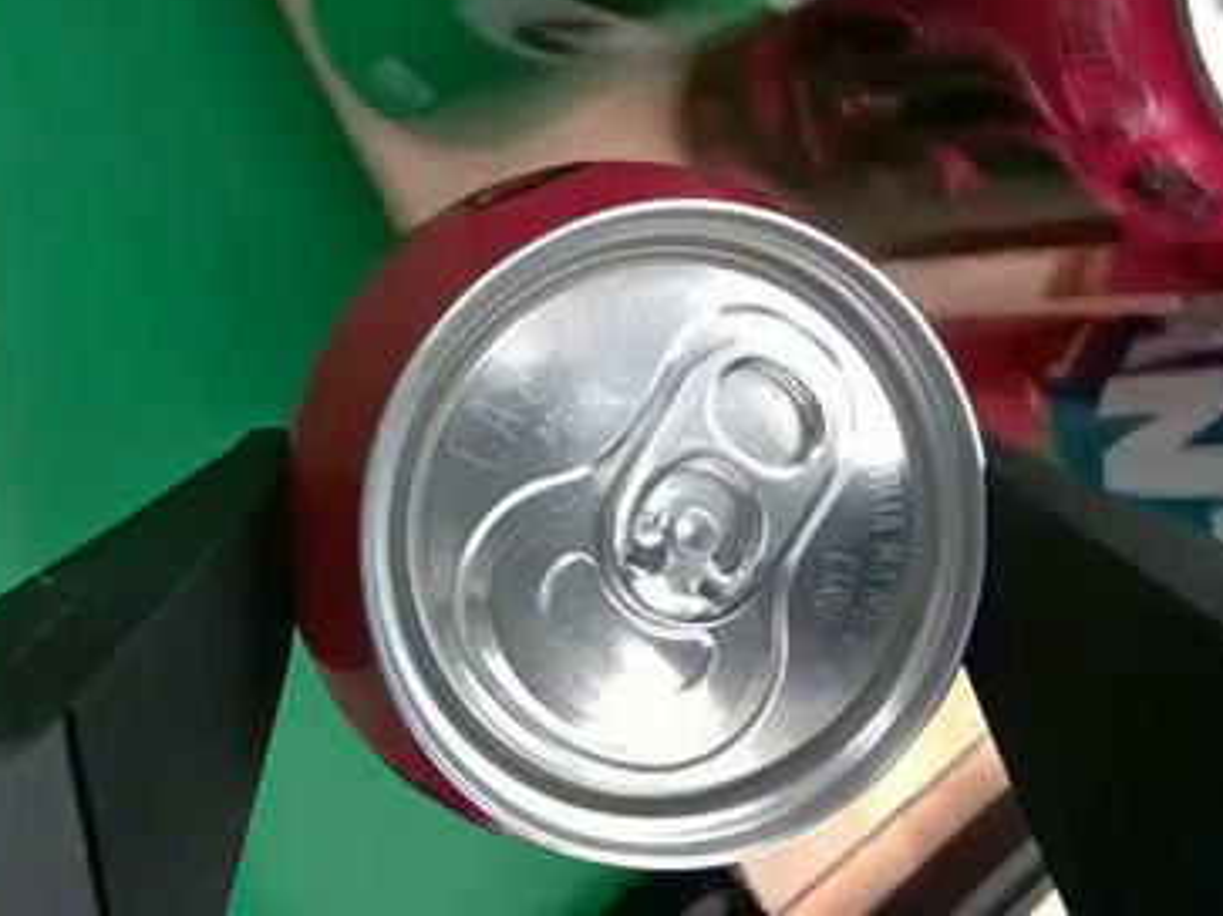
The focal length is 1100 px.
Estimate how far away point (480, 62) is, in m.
0.170
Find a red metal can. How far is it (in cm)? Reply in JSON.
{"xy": [641, 513], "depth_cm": 8.7}
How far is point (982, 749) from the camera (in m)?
0.327
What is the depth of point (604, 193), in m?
0.089
